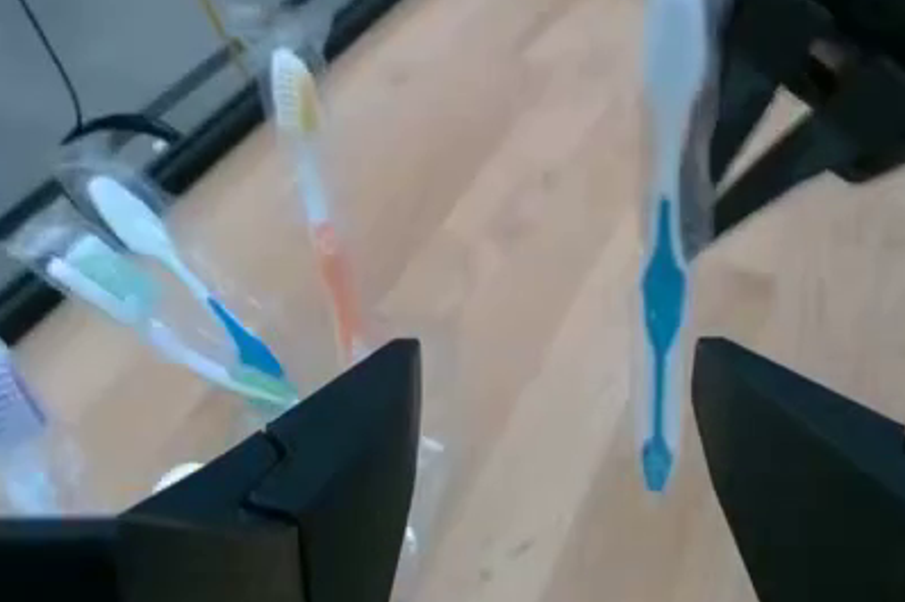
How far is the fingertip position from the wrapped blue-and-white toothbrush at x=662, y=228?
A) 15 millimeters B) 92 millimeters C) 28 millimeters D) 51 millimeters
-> B) 92 millimeters
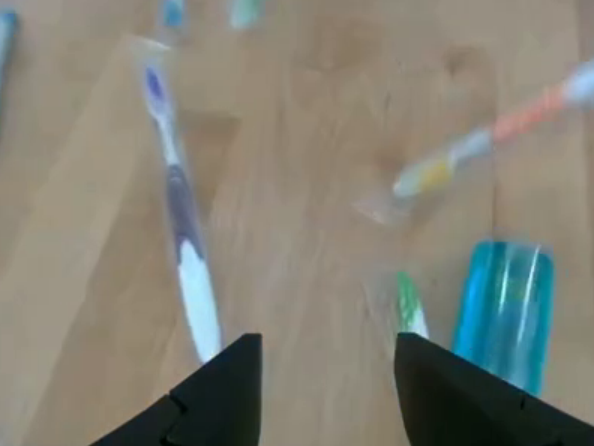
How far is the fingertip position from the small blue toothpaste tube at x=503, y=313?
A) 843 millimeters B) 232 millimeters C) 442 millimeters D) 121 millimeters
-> D) 121 millimeters
